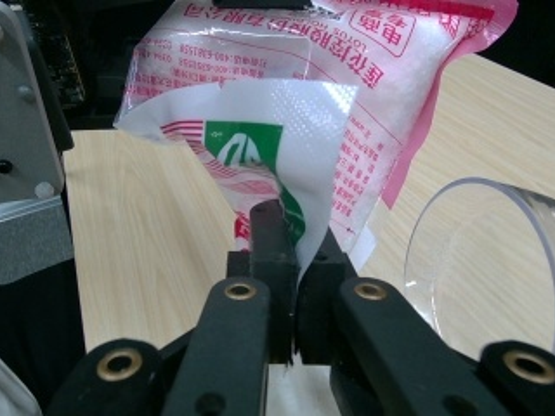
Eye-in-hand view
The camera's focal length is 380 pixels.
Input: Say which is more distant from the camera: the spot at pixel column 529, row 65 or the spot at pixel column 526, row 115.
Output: Looks like the spot at pixel column 529, row 65.
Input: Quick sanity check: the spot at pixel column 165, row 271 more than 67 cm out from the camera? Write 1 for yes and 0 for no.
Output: 0
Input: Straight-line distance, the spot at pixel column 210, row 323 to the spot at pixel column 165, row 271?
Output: 27.3 cm or so.
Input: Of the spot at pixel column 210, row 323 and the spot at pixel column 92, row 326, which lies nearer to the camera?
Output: The spot at pixel column 210, row 323.
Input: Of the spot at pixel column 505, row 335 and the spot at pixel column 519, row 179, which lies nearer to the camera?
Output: It looks like the spot at pixel column 505, row 335 is nearer.
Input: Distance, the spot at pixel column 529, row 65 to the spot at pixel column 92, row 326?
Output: That's roughly 166.1 cm.
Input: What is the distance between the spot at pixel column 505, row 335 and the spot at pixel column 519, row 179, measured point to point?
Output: approx 17.9 cm
